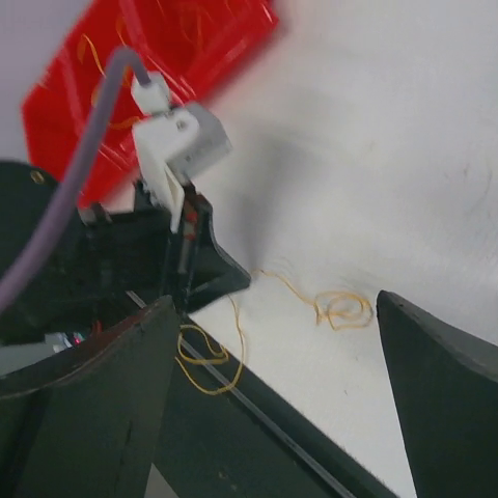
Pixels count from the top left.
In the pointing direction, the distance still to close between the jaws and the red tray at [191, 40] is 38.7cm.
The lateral correction needed for the red tray is to the left.
